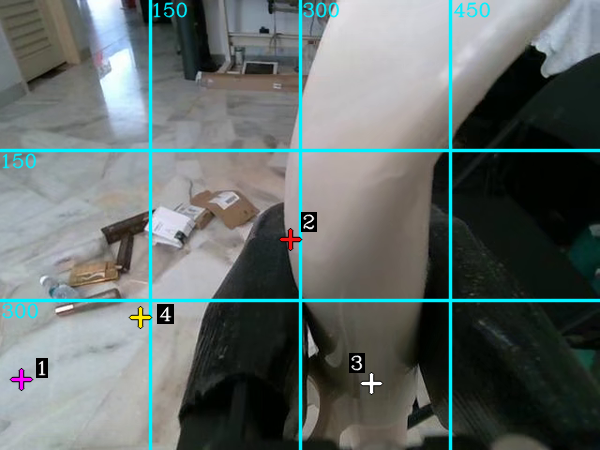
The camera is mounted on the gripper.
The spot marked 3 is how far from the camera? approximately 7.1 centimetres
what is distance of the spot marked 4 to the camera approximately 100.9 centimetres
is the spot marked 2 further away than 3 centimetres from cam yes
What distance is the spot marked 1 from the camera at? approximately 87.5 centimetres
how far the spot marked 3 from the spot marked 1 approximately 108.7 centimetres
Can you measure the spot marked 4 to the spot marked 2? approximately 106.9 centimetres
